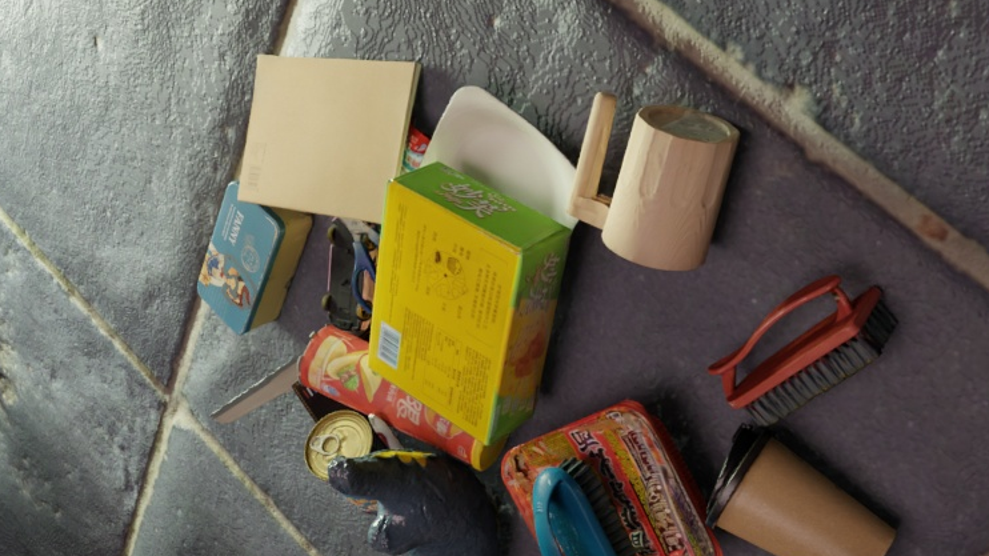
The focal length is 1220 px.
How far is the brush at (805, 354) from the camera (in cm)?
93.2
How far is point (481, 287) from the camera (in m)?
1.056
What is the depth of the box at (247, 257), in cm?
132.3
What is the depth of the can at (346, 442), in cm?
125.1
